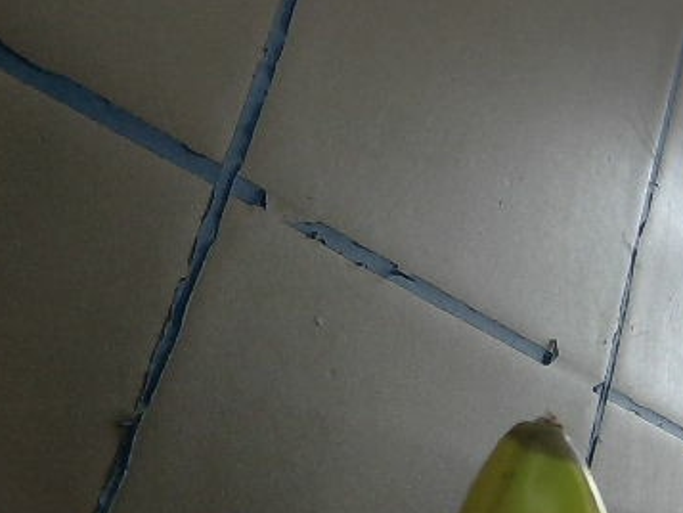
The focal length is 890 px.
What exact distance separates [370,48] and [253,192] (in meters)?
0.107

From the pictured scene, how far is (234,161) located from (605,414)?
40.3cm

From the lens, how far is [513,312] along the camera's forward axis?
1.883ft

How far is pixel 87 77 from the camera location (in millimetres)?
352

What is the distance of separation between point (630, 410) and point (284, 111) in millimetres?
428

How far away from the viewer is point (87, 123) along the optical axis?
35.4 cm

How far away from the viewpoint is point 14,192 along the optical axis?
336 millimetres

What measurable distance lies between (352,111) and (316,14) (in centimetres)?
5.2

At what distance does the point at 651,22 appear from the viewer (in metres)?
0.690

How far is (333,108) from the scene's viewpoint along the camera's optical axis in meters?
0.446

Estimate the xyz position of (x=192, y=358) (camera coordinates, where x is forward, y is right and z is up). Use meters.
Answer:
(0.397, -0.064, -0.044)

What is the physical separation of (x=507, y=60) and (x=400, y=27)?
0.104 metres

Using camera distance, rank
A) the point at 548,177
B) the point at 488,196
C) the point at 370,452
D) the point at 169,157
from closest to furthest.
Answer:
the point at 169,157 → the point at 370,452 → the point at 488,196 → the point at 548,177

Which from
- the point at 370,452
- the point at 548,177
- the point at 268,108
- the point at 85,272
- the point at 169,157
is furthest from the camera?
the point at 548,177

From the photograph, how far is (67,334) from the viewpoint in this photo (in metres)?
0.355

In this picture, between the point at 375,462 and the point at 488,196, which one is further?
the point at 488,196

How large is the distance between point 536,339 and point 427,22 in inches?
9.10

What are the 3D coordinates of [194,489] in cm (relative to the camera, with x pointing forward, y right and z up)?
(40.3, -6.4, -10.2)

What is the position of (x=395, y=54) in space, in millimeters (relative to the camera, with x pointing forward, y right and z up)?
(475, 29, 108)

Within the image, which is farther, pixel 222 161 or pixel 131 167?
pixel 222 161

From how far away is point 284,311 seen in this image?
1.420 ft

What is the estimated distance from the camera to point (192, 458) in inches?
15.78

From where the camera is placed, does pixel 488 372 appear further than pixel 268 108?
Yes
